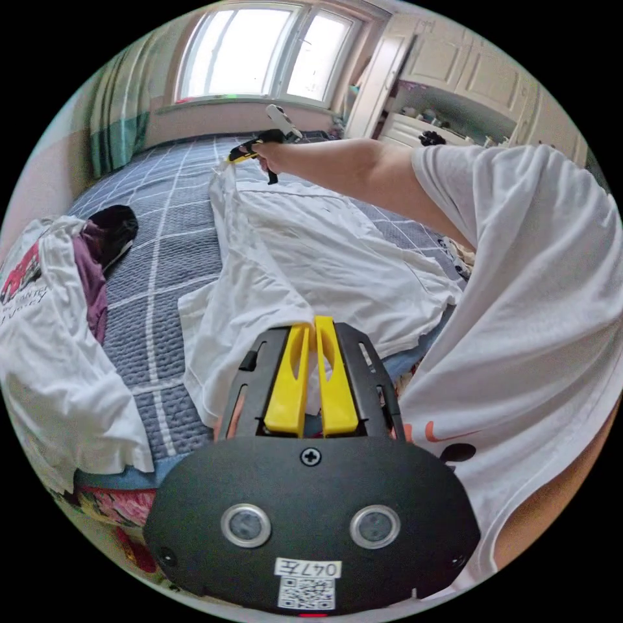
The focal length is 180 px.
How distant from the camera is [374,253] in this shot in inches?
18.78

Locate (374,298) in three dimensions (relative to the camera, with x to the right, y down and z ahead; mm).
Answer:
(128, -39, 369)

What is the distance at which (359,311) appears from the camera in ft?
1.125

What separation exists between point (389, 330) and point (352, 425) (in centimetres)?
30.4

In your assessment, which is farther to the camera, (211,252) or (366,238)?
(366,238)

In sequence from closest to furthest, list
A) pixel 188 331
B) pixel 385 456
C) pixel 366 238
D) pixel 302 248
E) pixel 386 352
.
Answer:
1. pixel 385 456
2. pixel 188 331
3. pixel 386 352
4. pixel 302 248
5. pixel 366 238

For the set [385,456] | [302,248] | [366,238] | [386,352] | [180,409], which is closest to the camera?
[385,456]

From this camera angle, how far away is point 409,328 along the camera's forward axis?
35.0cm

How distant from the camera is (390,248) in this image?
1.631 feet

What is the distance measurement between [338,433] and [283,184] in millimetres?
827

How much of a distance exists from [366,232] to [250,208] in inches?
14.69

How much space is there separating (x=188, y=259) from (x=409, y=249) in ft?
2.211

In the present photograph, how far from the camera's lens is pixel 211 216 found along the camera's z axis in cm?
40.9

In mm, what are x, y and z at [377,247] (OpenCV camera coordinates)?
(186, -202, 493)

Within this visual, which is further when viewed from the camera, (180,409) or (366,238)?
(366,238)

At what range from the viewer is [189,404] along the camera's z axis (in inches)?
7.59

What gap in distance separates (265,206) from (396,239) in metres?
0.463

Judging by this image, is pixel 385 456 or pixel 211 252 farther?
pixel 211 252

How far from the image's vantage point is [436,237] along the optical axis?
735mm

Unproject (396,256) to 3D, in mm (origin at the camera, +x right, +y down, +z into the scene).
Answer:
(245, -181, 495)

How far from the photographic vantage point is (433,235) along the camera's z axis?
0.730 metres

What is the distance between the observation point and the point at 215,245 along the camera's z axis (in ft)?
1.165

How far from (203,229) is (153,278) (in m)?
0.179
